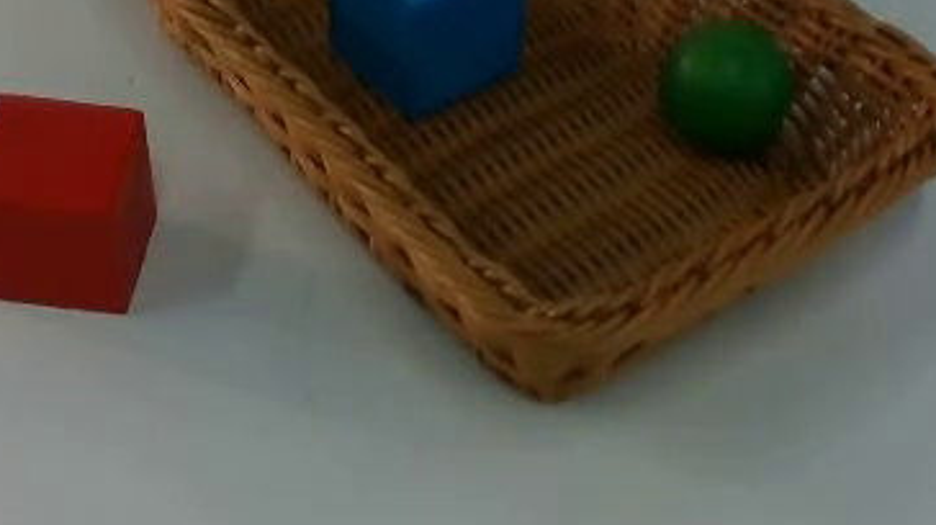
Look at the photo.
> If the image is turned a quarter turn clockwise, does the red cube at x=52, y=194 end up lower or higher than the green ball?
higher
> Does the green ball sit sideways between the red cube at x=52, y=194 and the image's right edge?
yes
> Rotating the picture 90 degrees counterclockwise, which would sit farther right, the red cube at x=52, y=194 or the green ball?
the red cube
